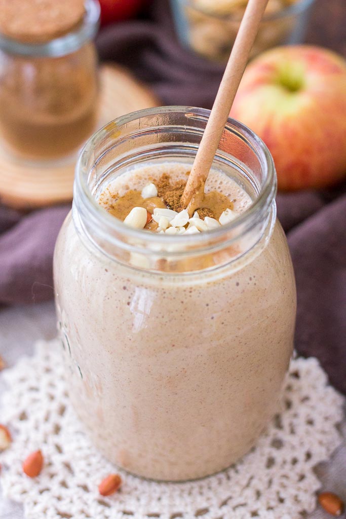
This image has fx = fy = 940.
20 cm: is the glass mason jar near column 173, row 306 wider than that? no
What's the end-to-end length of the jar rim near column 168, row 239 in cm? 7.0 cm
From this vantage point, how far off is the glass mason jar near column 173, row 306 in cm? 32.7 cm
